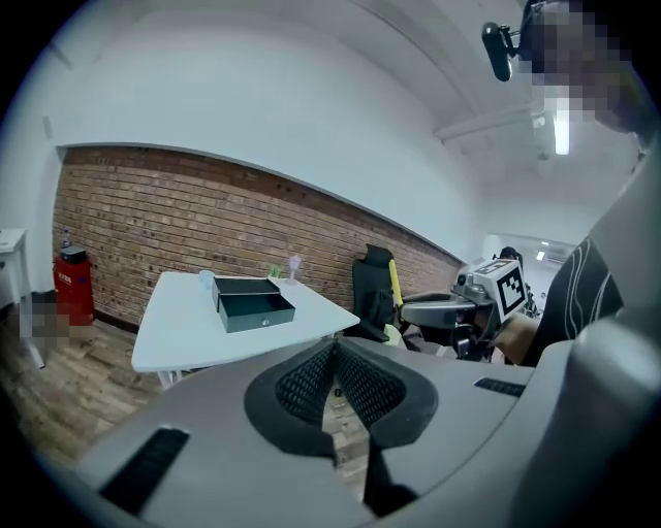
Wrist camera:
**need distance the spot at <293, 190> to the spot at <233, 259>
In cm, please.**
64.7

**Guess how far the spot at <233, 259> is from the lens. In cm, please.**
97.5

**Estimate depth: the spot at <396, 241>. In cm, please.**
154.8

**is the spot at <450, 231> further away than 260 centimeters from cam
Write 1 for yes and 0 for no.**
0

